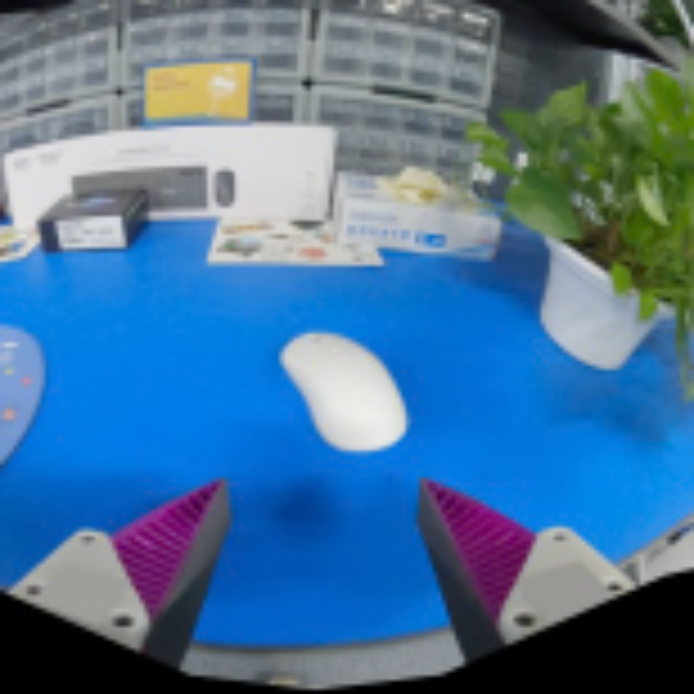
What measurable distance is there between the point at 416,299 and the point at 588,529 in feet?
0.942

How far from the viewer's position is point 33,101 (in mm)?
382

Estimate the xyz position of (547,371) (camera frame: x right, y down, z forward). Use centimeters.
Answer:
(19.8, 2.6, 35.2)

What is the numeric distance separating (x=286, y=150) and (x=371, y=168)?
15.6cm

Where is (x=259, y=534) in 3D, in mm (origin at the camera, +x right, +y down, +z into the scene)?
(-49, 108, 205)

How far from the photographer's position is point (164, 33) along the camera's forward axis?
1.225 ft

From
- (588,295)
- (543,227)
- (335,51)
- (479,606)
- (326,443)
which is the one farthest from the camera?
(335,51)

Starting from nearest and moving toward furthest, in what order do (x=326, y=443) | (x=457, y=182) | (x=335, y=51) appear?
(x=326, y=443), (x=335, y=51), (x=457, y=182)

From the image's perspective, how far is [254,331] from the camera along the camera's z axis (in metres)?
0.344

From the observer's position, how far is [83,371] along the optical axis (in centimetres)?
27.3

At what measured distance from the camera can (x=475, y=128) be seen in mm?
331

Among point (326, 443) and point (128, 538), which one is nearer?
point (128, 538)

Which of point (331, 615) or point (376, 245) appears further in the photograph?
point (376, 245)

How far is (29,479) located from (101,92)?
1.790 feet

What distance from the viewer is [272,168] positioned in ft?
1.584

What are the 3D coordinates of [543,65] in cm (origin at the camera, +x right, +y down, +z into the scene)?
(41.4, -55.9, 56.2)

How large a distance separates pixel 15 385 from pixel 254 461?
22.1 cm

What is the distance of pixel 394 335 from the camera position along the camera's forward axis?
0.364 meters

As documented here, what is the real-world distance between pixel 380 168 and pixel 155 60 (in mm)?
388

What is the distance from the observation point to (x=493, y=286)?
0.468 metres

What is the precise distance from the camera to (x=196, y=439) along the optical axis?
0.248 meters

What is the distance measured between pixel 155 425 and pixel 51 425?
0.285ft

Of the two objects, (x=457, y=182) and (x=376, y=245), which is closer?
(x=376, y=245)
